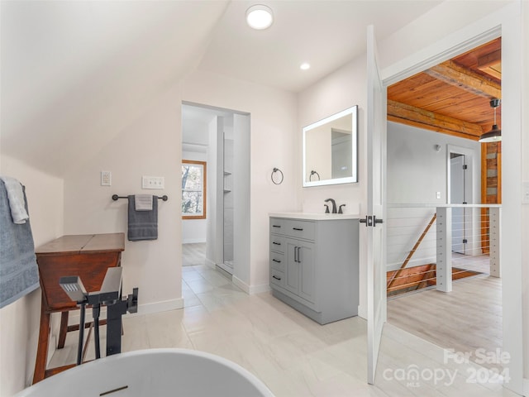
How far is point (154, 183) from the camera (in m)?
2.557
